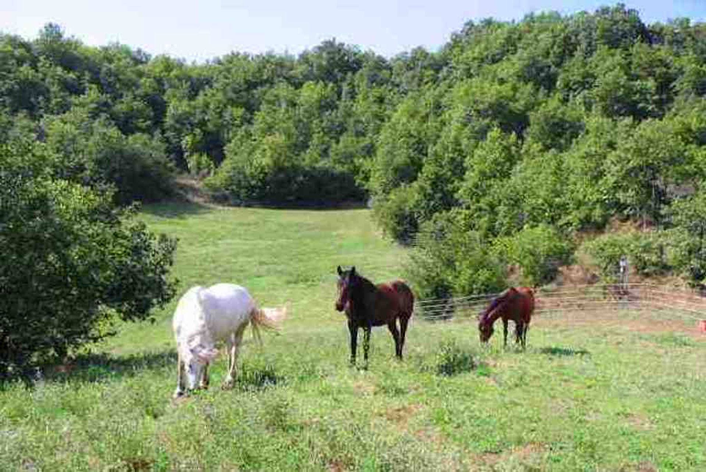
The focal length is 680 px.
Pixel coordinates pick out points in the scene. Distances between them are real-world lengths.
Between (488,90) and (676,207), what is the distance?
145ft

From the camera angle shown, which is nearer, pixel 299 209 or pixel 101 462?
pixel 101 462

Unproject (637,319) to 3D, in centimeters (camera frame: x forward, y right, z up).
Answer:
(2686, 1114, -327)

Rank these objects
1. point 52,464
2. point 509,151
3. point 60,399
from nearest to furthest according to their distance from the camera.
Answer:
point 52,464 < point 60,399 < point 509,151

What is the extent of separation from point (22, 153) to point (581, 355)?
1372cm

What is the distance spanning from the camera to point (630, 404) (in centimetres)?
1014

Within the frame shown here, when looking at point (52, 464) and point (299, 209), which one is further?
point (299, 209)

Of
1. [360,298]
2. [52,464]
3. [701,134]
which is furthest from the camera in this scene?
[701,134]

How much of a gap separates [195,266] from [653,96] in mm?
50938

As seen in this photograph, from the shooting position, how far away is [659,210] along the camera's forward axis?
44.2 m

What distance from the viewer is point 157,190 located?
7406 centimetres

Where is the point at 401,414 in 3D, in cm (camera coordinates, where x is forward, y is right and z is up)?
(895, 63, -233)

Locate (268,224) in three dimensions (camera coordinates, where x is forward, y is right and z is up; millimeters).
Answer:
(65688, -8094, 1129)

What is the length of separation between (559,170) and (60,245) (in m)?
43.9

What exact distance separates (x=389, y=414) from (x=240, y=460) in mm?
2922

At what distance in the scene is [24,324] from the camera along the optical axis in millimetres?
15062

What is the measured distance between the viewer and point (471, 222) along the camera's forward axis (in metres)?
57.0

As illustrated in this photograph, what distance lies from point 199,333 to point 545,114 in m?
64.8

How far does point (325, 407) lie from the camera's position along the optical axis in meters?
8.86

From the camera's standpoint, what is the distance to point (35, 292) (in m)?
15.0

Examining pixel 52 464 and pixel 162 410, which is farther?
pixel 162 410

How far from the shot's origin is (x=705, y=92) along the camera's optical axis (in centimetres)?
7094

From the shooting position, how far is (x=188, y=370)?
9469 millimetres
